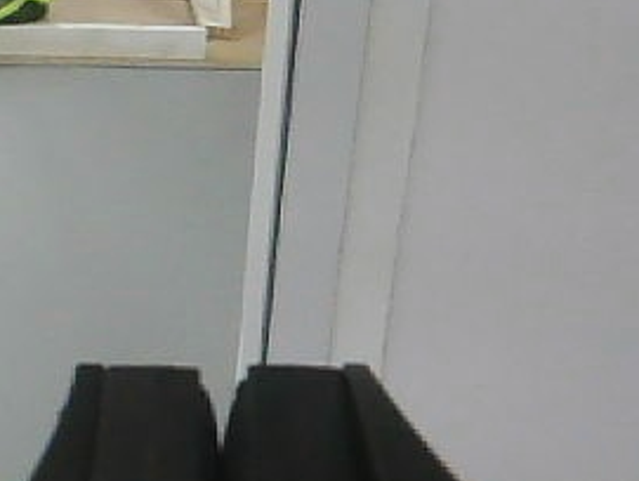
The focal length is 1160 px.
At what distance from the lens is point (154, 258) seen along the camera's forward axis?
2.029 m

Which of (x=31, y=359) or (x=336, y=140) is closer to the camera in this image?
(x=336, y=140)

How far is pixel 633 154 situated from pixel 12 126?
2.053 m

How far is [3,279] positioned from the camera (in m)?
1.911

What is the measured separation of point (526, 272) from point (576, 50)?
0.396 ft

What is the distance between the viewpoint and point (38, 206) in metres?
2.156

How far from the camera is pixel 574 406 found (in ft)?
2.177

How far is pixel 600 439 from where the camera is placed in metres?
0.678

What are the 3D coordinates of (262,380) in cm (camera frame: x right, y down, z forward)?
(-0.5, 1.2, 10.5)

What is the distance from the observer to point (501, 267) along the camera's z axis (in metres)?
0.613

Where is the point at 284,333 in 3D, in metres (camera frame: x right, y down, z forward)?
(-0.018, 0.048, 0.617)

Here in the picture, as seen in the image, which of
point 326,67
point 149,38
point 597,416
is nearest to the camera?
point 326,67

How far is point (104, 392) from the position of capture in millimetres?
104

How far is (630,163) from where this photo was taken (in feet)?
1.942

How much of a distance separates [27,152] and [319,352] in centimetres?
185.0

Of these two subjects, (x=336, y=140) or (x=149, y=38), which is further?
(x=149, y=38)

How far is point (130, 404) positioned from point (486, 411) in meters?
0.568

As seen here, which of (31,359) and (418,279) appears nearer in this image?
(418,279)

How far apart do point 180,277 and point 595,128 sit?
1454 mm

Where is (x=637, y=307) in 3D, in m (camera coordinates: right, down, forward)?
(0.165, 0.034, 0.634)

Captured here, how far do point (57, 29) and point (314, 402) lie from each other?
2.841 metres

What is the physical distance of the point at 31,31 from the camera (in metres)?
2.801

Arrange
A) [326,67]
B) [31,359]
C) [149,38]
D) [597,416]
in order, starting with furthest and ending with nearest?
[149,38] > [31,359] > [597,416] > [326,67]
